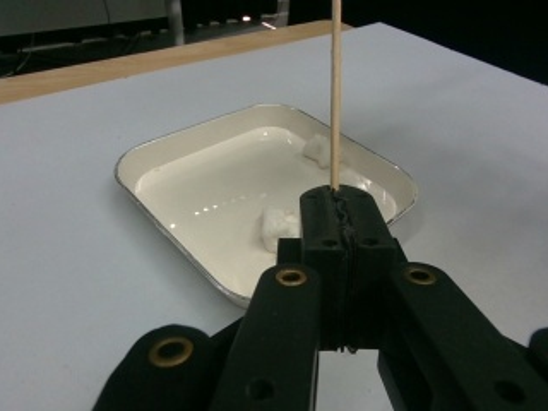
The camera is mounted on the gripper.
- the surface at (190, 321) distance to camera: 18.0 cm
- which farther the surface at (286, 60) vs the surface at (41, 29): the surface at (41, 29)
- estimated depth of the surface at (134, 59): 44.6 cm
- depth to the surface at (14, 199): 23.4 cm
